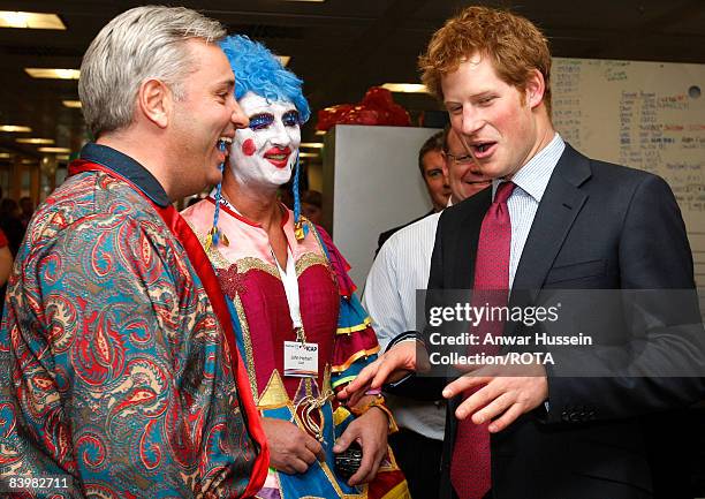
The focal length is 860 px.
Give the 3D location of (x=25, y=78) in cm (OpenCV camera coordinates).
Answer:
(-377, -197, 992)

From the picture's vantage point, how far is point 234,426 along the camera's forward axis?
1.44 m

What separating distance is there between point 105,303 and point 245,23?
244 inches

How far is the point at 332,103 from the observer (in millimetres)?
10477

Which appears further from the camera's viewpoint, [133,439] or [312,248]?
[312,248]

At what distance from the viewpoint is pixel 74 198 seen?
1.31 m

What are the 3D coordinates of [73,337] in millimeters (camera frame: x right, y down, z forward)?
(-396, 124, 1220)

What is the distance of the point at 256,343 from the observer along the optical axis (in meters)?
2.07

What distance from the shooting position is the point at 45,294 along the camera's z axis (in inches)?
48.8

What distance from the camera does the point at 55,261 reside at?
49.1 inches

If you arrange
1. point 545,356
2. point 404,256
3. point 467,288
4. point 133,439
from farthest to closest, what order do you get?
1. point 404,256
2. point 467,288
3. point 545,356
4. point 133,439

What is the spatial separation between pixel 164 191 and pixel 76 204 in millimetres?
190

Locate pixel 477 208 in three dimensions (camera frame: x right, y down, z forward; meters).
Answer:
(0.29, -0.10, 2.03)

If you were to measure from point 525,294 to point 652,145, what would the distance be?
119 inches

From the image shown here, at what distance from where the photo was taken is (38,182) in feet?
71.0

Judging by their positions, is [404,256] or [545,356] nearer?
[545,356]

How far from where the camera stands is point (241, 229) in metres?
2.21

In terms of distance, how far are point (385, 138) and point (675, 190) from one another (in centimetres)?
163

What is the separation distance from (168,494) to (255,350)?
846mm

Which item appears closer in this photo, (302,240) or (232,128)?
(232,128)

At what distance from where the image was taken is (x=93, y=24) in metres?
7.18

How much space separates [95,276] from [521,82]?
3.34 ft

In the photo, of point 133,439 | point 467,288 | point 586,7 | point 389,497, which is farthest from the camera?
point 586,7
